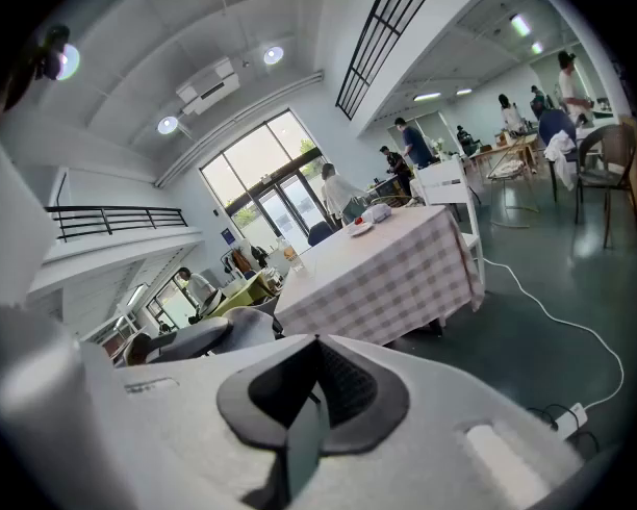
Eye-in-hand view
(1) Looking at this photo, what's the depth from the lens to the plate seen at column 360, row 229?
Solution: 73.8 cm
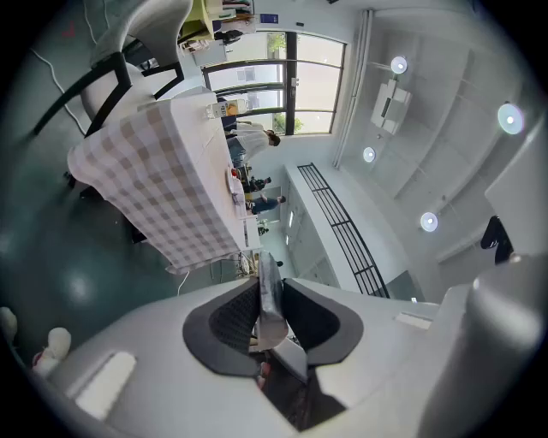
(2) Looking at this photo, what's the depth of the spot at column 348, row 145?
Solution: 449.9 cm
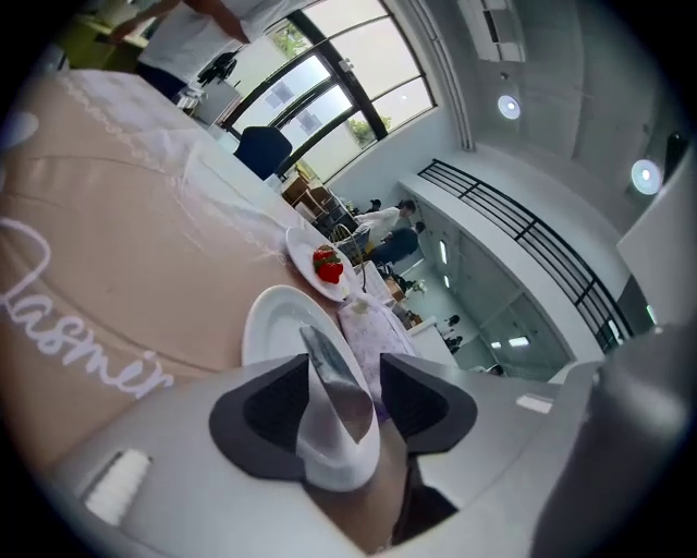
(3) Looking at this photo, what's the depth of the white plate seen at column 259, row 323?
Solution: 10.3 cm
